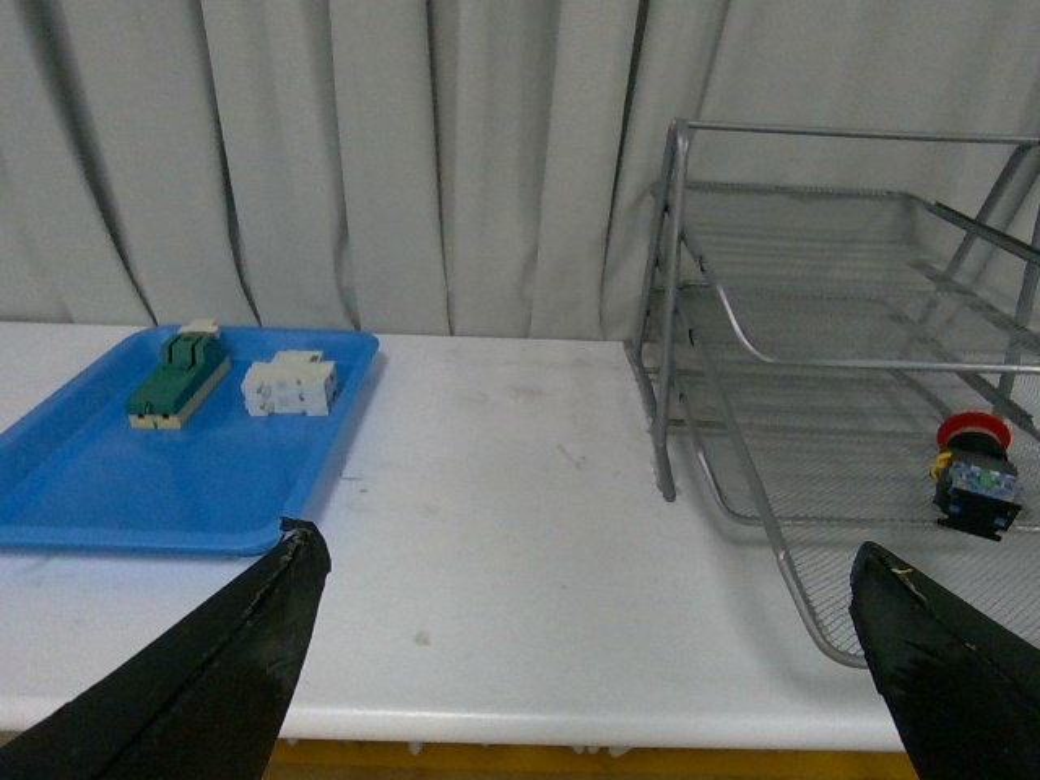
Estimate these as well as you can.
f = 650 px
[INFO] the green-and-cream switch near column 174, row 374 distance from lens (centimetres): 60.6
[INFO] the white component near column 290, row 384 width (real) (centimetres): 8.3
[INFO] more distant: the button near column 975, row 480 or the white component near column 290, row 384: white component
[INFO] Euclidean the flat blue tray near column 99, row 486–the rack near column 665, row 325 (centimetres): 46.8
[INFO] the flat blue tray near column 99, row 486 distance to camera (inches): 20.1
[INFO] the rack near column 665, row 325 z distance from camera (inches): 20.5
